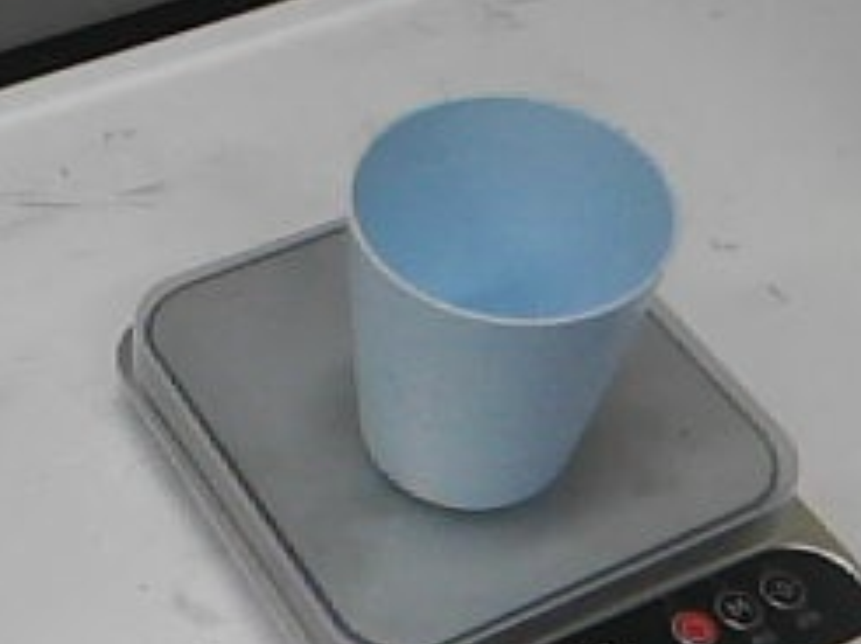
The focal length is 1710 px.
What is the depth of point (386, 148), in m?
0.404
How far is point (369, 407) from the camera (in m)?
0.430
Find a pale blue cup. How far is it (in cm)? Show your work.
Location: (509, 218)
Opposite edges: (512, 99), (512, 502)
Size in pixels = 502 − 99 = 403 px
Physical size ≈ 9.8 cm
Distance = focal length × physical size / size in pixels = 1710 × 9.8 / 403 = 41.6 cm
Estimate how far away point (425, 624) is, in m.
0.423
